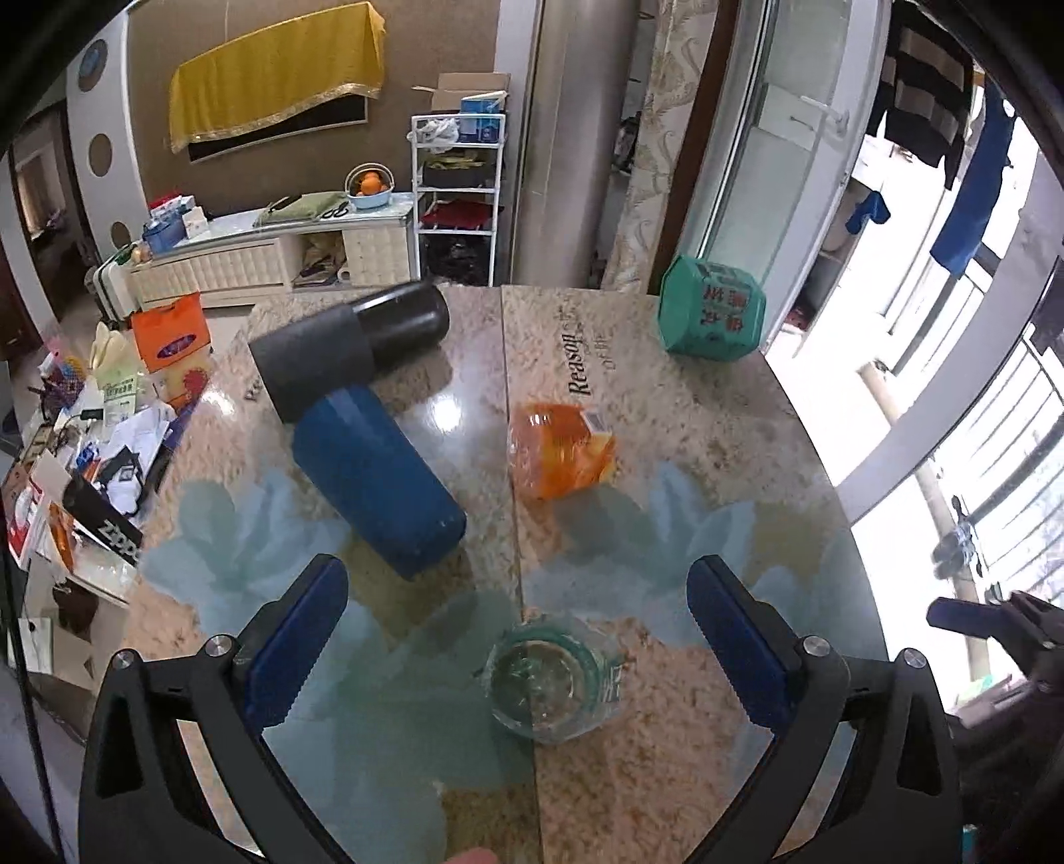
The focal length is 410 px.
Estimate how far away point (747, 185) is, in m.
1.093
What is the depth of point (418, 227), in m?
1.408
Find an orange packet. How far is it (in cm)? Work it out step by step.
Position in the image: (559, 452)
Opposite edges: (562, 403), (562, 496)
Apparent span = 496 - 403 = 93 px
True span: about 6.2 cm
Depth = focal length * true span / apparent span = 410 * 6.2 / 93 = 27.3 cm
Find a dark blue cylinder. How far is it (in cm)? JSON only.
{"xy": [380, 482], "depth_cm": 22.5}
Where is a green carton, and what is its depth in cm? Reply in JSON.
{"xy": [712, 310], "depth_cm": 35.4}
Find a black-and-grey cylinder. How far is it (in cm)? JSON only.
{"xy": [350, 346], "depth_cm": 29.9}
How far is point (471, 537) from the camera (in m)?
0.274
